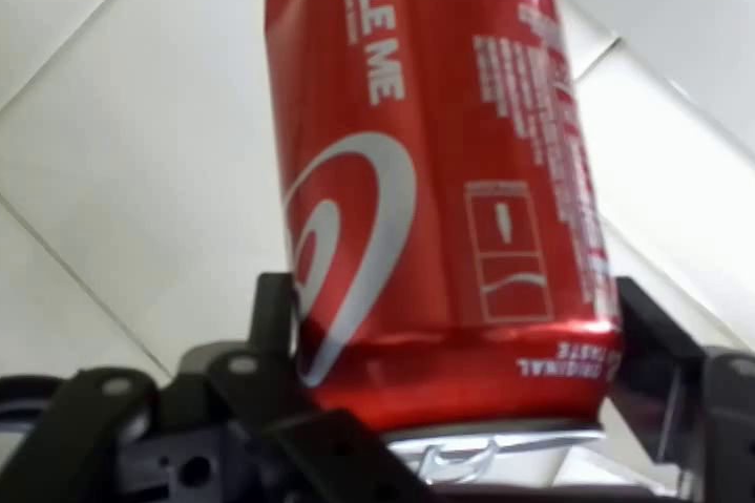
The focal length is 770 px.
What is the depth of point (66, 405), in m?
0.109
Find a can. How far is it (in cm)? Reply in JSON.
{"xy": [460, 327], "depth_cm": 12.3}
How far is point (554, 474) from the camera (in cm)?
26.9
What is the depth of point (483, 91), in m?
0.137
